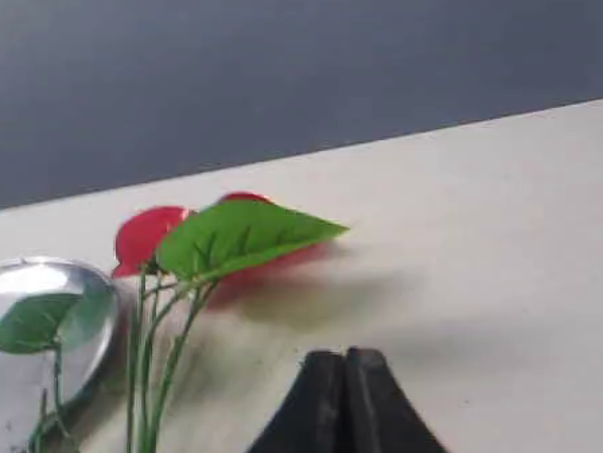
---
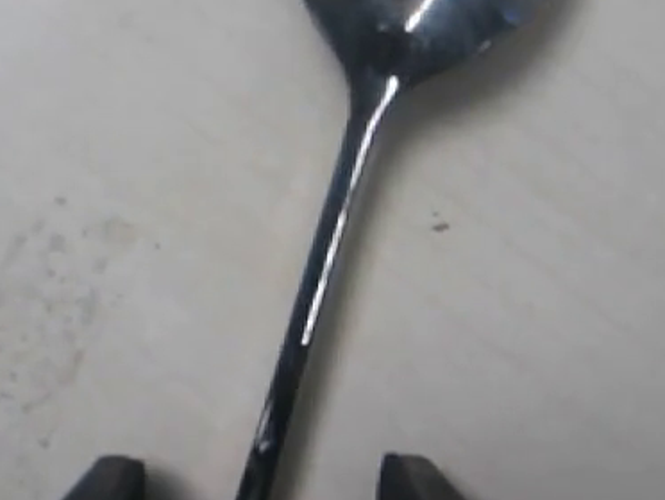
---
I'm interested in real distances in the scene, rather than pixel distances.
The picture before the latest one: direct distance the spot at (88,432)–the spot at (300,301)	155mm
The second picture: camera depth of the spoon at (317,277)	121mm
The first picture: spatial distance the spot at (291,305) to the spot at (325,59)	524mm
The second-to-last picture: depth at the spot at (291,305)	464mm
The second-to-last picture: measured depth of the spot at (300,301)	466mm
